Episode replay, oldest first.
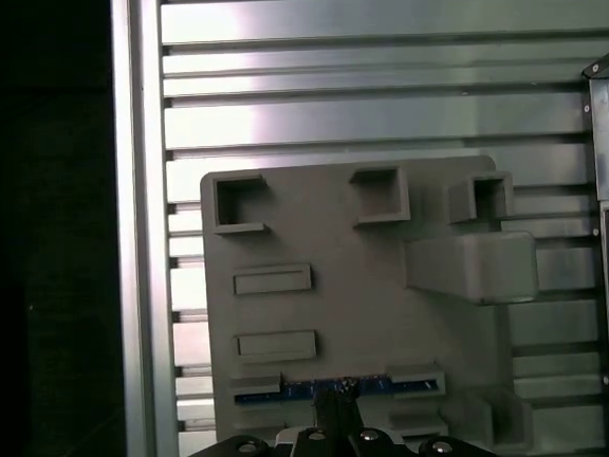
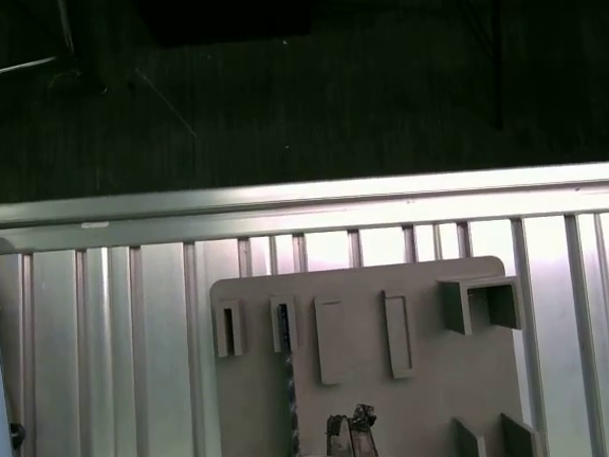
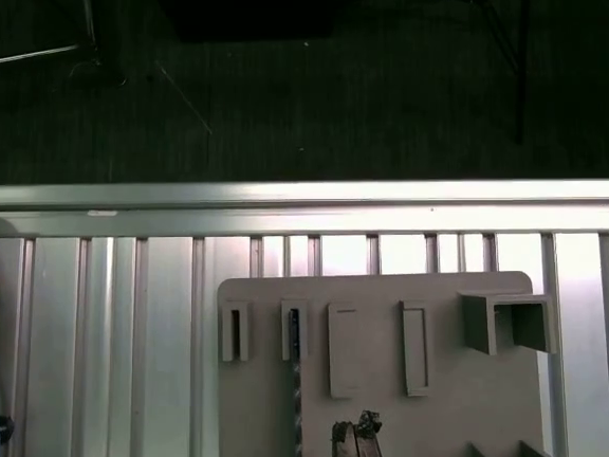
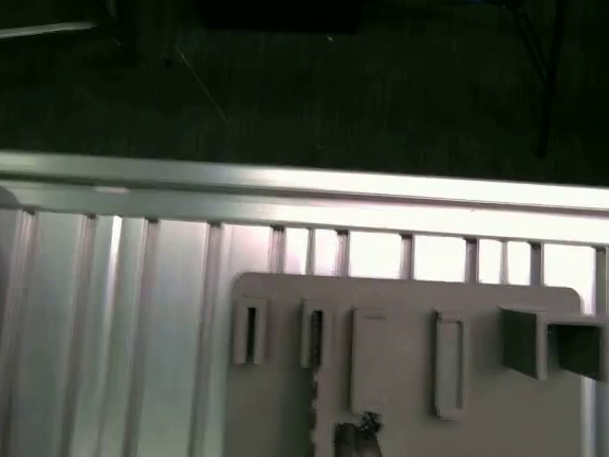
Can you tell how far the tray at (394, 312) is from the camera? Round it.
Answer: ~24 cm
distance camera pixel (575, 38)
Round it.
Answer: ~110 cm
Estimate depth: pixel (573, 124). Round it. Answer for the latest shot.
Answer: ~107 cm
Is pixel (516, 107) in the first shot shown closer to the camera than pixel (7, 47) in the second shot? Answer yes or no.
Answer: yes
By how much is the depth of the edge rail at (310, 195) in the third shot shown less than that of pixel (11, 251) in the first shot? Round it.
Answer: 83 cm
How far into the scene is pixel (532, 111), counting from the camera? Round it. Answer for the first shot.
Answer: ~31 cm
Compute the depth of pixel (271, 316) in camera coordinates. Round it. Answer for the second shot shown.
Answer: ~29 cm
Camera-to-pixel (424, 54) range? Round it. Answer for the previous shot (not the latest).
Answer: ~114 cm
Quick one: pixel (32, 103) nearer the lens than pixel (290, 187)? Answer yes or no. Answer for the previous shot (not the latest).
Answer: no
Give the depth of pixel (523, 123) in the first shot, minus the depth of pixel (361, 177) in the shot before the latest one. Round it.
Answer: -78 cm
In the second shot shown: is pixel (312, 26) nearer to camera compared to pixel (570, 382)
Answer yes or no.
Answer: no
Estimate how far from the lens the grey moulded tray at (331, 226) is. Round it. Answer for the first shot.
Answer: ~30 cm
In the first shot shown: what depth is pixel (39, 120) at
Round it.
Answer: ~113 cm
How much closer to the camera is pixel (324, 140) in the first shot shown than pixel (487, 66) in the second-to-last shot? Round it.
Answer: 82 cm
